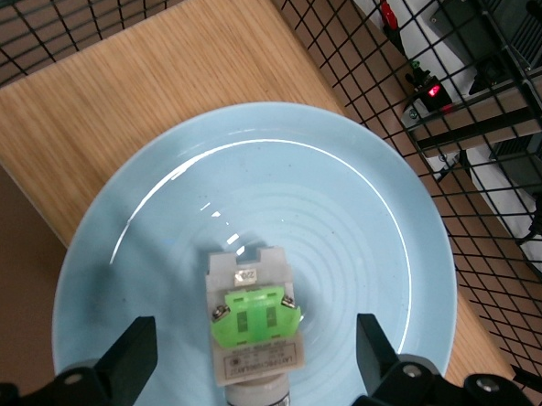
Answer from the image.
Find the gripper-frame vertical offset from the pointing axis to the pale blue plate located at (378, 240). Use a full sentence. On the wrist cam picture, the pale blue plate located at (378, 240) is away from where the fingers aim, vertically, by 32 mm up.
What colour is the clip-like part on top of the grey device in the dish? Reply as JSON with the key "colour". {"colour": "green"}
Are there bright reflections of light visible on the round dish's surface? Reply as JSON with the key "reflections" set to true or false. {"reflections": true}
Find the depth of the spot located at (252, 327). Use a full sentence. The spot located at (252, 327) sits 141 mm from the camera.
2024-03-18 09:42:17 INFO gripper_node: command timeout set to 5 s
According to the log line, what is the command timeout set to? 5 s
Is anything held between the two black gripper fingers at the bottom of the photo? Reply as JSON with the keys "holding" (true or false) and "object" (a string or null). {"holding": false, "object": null}
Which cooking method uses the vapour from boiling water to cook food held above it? Steaming
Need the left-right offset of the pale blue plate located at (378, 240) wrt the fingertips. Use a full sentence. The left/right displacement of the pale blue plate located at (378, 240) relative to the tool tip is 64 mm to the right.
